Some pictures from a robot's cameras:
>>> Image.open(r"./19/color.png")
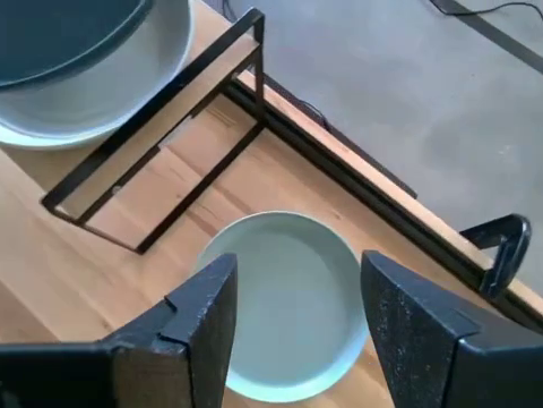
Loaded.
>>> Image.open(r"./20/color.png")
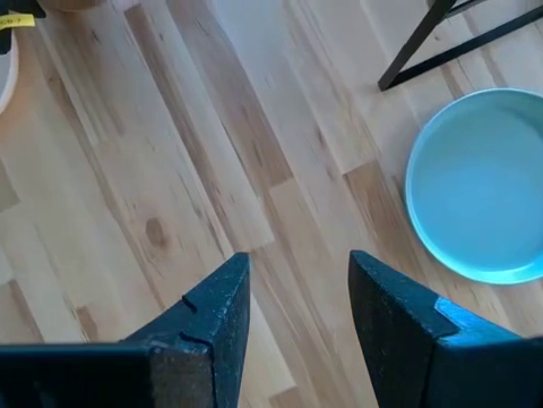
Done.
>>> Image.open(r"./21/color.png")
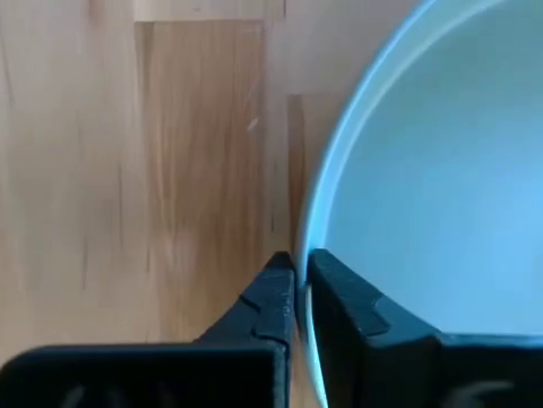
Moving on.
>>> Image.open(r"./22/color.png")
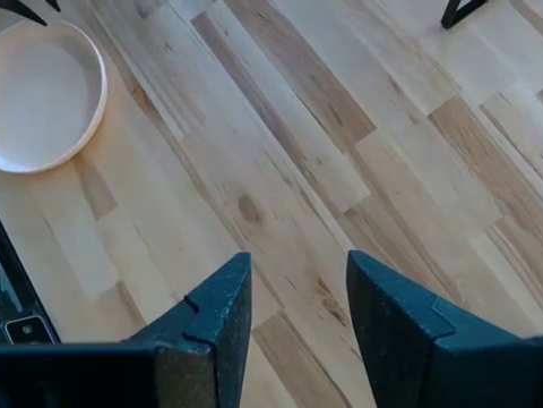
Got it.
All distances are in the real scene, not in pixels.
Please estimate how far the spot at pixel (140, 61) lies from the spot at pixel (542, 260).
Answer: 45.9 cm
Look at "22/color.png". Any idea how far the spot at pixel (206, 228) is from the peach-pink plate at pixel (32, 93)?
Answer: 28.0 cm
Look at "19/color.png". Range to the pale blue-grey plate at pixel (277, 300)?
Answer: 38.9 cm
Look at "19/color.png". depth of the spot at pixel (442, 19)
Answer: 158.4 cm
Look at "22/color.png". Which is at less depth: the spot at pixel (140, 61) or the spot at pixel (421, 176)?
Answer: The spot at pixel (421, 176)
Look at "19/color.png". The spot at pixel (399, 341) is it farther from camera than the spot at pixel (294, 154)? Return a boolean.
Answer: False
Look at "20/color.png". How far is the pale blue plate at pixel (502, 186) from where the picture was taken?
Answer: 37.1 cm
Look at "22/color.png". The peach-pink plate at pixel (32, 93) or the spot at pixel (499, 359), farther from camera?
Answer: The peach-pink plate at pixel (32, 93)
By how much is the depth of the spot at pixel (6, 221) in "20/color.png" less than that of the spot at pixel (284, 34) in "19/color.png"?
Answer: 114.9 cm
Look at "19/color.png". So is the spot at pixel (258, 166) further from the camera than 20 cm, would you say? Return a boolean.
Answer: True
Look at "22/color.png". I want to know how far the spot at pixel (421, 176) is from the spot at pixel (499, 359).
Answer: 33.4 cm
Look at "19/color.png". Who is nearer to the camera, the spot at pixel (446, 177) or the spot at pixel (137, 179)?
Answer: The spot at pixel (137, 179)
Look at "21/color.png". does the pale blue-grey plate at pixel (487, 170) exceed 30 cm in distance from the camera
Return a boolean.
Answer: False
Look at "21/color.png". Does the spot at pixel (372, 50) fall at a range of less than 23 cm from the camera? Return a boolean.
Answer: True
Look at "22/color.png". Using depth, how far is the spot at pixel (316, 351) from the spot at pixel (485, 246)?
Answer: 18.5 cm
